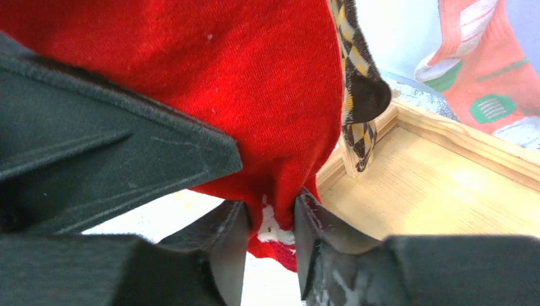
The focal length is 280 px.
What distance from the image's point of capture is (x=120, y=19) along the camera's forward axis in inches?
2.81

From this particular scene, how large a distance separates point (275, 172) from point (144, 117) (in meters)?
0.052

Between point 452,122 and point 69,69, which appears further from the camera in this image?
point 452,122

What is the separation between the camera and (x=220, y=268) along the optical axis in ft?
0.202

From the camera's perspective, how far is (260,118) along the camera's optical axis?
3.58 inches

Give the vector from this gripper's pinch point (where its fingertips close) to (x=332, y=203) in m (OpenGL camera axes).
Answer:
(0.094, -0.054, -0.276)

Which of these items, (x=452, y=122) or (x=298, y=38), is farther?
(x=452, y=122)

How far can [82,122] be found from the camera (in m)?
0.076

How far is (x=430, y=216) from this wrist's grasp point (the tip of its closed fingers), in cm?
30.5

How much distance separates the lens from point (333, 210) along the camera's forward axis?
417 mm

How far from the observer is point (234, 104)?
8.7 centimetres

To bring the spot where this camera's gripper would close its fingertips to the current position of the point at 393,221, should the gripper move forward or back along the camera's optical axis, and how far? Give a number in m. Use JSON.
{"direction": "forward", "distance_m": 0.226}

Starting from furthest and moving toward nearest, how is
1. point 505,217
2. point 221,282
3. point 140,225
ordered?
1. point 140,225
2. point 505,217
3. point 221,282

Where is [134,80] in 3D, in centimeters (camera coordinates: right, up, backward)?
(-4.0, 2.2, -7.8)

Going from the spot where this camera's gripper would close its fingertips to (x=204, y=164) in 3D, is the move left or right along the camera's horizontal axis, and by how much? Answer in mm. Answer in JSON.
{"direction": "left", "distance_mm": 21}

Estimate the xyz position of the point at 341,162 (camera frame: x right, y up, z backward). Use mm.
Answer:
(106, -10, -424)

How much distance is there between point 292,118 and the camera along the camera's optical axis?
95 millimetres

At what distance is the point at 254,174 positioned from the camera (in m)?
0.110

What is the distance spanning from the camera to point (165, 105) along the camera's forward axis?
0.278ft

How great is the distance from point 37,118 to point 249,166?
2.53 inches

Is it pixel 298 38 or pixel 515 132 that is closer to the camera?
pixel 298 38

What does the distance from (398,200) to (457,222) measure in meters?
0.074

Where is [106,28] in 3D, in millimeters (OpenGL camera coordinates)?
(-43, 33, -71)

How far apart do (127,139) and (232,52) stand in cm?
4.0

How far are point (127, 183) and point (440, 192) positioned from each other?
0.402 meters

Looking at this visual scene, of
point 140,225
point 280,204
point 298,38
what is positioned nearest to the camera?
point 298,38
